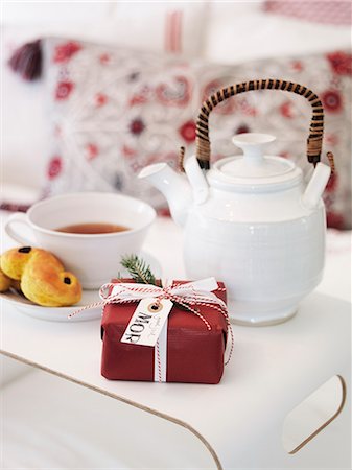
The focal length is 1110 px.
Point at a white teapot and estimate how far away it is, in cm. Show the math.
Pixel: (252, 216)
Endpoints: (229, 87), (271, 323)
Span in pixels = sqrt((271 - 229)^2 + (323 - 87)^2) = 240 px
True span ≈ 23.5 cm
Distance = focal length * true span / span in pixels = 1110 * 23.5 / 240 = 108.7 cm
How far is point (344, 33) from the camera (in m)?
1.67
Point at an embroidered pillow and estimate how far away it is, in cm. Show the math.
Pixel: (166, 108)
Endpoints: (51, 114), (350, 118)
Span in pixels = sqrt((350 - 51)^2 + (118 - 114)^2) = 299 px
True span ≈ 43.3 cm
Distance = focal length * true span / span in pixels = 1110 * 43.3 / 299 = 160.7 cm
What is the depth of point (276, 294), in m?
1.09
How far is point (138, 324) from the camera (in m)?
1.00
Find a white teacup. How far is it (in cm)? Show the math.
Pixel: (86, 247)
Endpoints: (5, 229), (145, 234)
Span in pixels = sqrt((145 - 5)^2 + (234 - 229)^2) = 140 px
True span ≈ 14.8 cm
Distance = focal length * true span / span in pixels = 1110 * 14.8 / 140 = 117.3 cm
